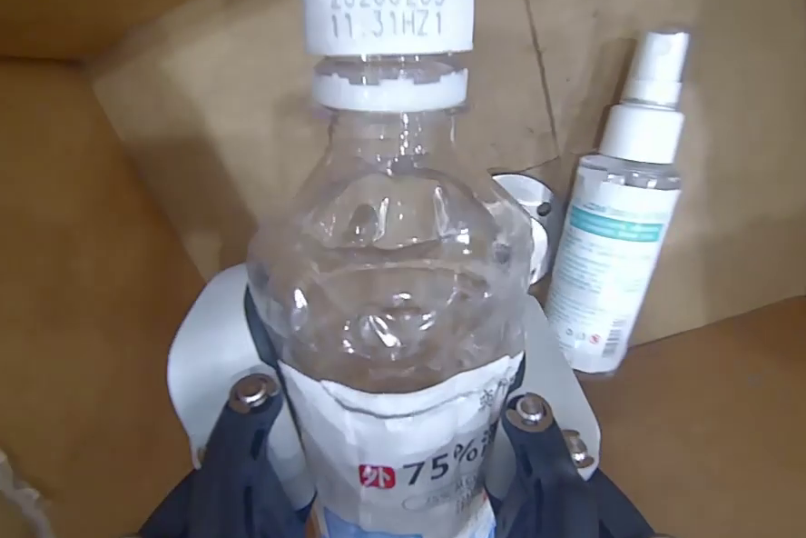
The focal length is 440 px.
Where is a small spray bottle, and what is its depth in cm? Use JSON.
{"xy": [625, 192], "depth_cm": 16.2}
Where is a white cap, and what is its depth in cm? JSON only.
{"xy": [371, 5], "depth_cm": 6.9}
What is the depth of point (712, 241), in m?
0.203
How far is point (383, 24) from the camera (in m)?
0.070
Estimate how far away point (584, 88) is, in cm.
17.6
